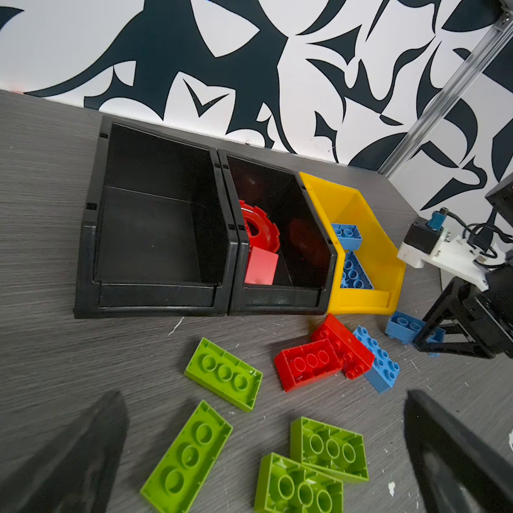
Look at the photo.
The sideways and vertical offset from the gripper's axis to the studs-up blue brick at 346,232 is 13 centimetres to the right and 8 centimetres down.
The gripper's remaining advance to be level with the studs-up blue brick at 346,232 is 32 centimetres.
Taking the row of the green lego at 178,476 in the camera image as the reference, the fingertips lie above it.
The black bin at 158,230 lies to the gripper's left.
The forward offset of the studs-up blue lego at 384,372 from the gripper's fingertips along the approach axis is 17 centimetres.
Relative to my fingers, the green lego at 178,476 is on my left.
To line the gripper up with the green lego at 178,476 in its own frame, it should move 5 centimetres to the left and 13 centimetres down.
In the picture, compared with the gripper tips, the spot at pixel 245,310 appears higher.
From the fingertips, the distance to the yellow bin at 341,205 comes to 42 centimetres.
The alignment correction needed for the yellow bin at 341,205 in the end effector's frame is 14 centimetres to the right and 7 centimetres down.
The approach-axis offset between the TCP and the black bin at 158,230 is 24 centimetres.
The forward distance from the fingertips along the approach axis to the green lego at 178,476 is 5 centimetres.
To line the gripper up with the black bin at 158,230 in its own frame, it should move 11 centimetres to the left and 5 centimetres down.
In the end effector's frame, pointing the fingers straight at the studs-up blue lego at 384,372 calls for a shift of 14 centimetres to the right and 18 centimetres down.
